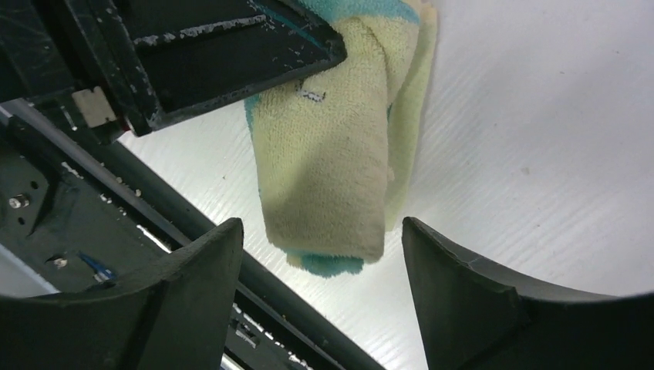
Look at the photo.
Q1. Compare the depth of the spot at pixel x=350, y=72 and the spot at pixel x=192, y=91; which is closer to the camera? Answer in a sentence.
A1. Weighing the spot at pixel x=350, y=72 against the spot at pixel x=192, y=91 for camera distance, the nearer is the spot at pixel x=192, y=91.

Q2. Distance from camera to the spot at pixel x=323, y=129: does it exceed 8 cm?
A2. Yes.

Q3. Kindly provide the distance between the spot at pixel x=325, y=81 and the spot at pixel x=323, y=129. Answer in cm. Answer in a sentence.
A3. In the real scene, the spot at pixel x=325, y=81 and the spot at pixel x=323, y=129 are separated by 2.0 cm, point to point.

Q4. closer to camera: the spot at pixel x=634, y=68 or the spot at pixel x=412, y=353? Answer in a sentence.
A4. From the camera's viewpoint, the closer of the spot at pixel x=634, y=68 and the spot at pixel x=412, y=353 is the spot at pixel x=634, y=68.

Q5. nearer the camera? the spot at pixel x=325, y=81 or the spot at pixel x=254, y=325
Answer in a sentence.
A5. Checking the spot at pixel x=325, y=81 against the spot at pixel x=254, y=325, the one with less depth is the spot at pixel x=325, y=81.

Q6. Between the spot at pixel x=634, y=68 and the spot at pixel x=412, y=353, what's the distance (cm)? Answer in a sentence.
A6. The direct distance between the spot at pixel x=634, y=68 and the spot at pixel x=412, y=353 works out to 19.2 cm.

